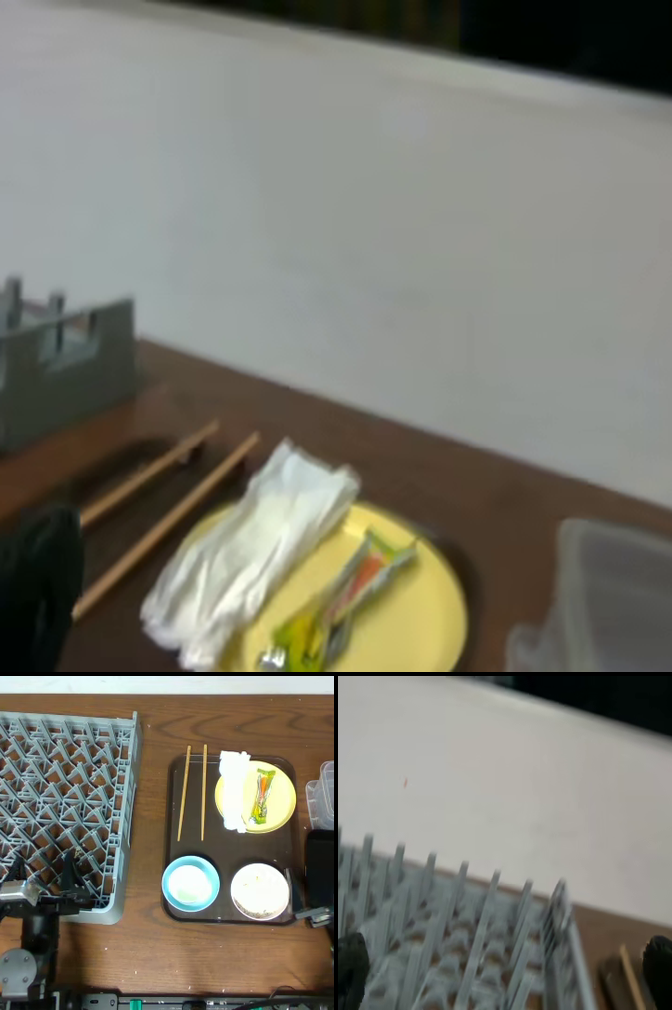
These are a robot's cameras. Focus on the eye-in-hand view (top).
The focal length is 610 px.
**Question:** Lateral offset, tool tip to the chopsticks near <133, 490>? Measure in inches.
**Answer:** Left by 7.1 in.

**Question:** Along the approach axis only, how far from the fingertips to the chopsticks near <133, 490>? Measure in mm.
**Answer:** 287 mm.

